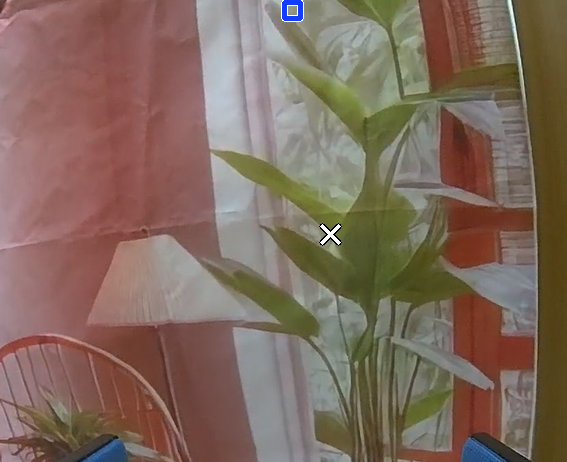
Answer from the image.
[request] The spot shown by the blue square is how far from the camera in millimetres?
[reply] It's roughly 605 mm from the lens.
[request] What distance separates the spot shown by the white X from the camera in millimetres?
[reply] I'd estimate 623 mm.
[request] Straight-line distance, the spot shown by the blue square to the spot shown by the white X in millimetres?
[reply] 285 mm or so.
